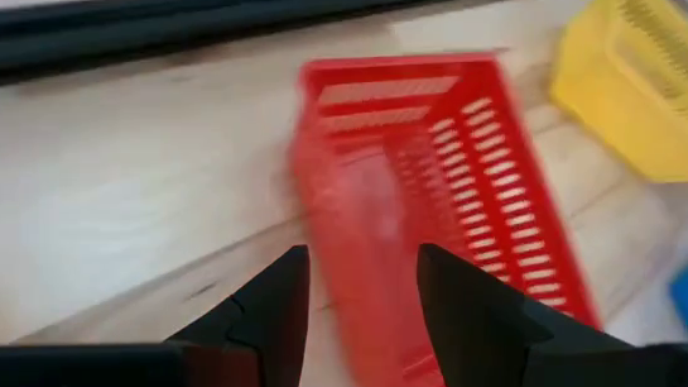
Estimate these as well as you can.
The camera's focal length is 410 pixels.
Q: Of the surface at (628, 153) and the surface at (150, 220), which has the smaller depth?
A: the surface at (150, 220)
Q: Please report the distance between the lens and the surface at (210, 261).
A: 176 mm
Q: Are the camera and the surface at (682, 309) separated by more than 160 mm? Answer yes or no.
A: yes
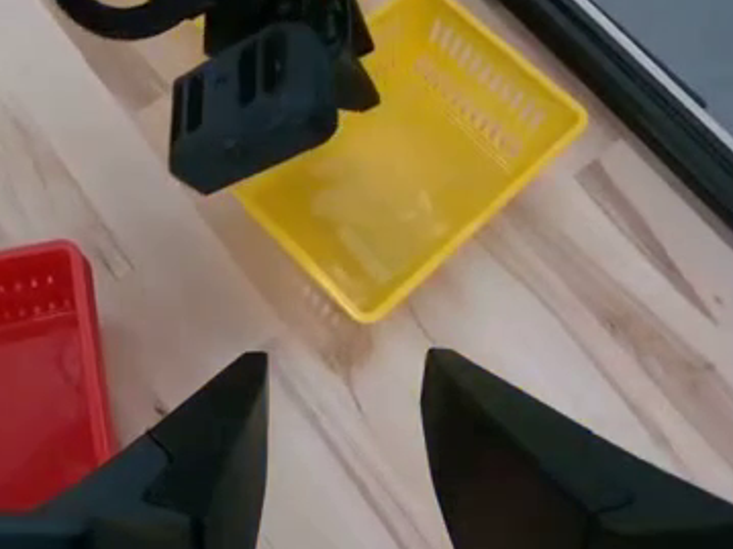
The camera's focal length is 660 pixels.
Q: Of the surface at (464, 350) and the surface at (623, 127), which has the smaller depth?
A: the surface at (464, 350)
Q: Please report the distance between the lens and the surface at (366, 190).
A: 364 mm
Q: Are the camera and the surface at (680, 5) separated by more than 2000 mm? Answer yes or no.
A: no
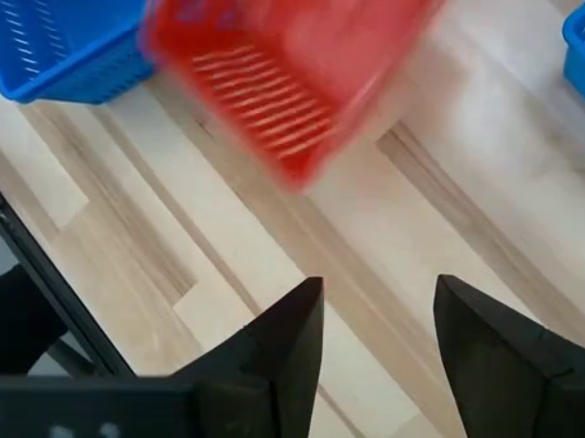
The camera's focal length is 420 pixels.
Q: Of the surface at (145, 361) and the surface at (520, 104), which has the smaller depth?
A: the surface at (520, 104)
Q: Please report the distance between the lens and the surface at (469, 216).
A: 244 mm
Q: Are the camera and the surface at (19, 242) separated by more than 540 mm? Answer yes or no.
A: no
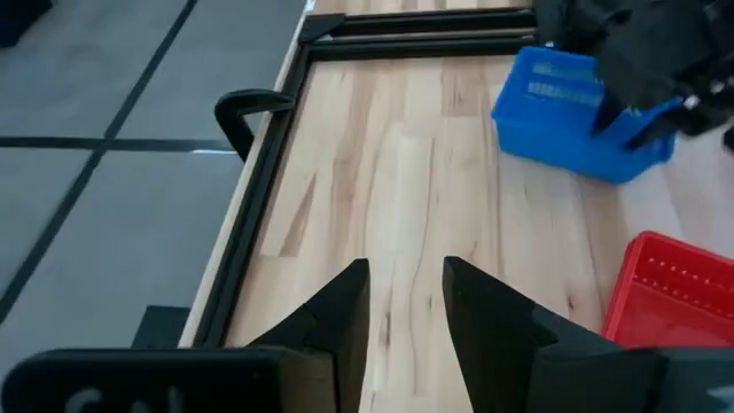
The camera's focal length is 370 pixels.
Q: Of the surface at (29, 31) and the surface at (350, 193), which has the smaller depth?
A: the surface at (350, 193)
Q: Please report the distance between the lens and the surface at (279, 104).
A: 455 mm
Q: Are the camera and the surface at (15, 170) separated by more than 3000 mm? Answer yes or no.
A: no
